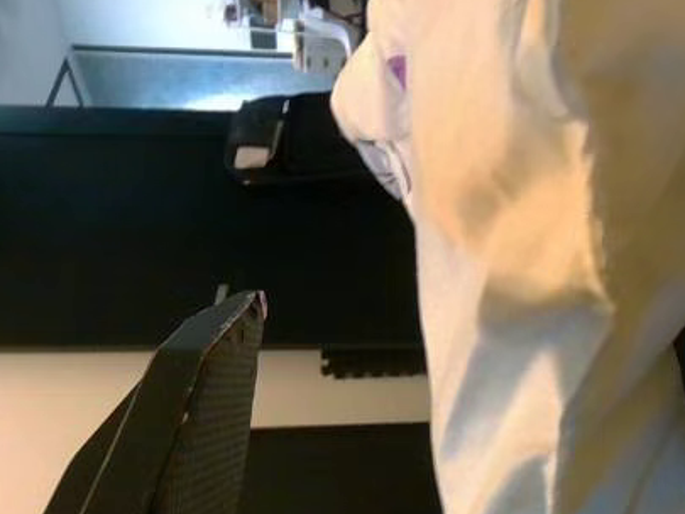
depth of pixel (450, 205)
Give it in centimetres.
9.9 cm
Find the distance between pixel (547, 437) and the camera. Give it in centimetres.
8.3 cm
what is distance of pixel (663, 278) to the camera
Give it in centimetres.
8.3 cm
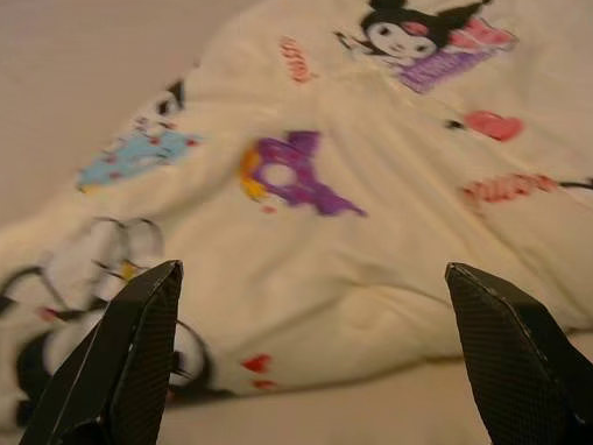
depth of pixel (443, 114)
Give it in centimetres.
60.9 cm
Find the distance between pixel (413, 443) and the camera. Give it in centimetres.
42.9 cm
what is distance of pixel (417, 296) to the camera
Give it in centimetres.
41.7 cm
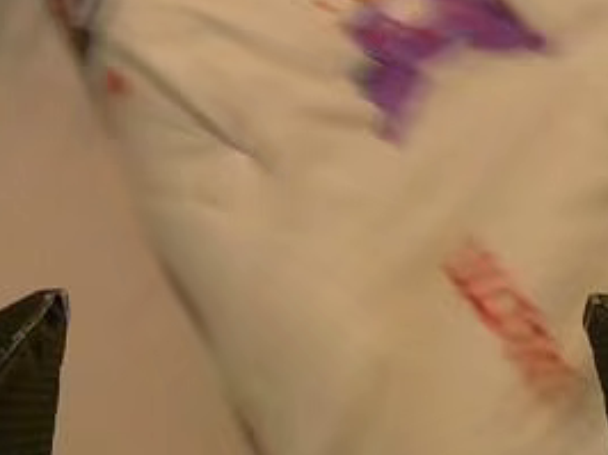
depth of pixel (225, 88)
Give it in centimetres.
51.5 cm
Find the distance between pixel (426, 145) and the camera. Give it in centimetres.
50.3 cm
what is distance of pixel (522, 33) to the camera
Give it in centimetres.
54.1 cm
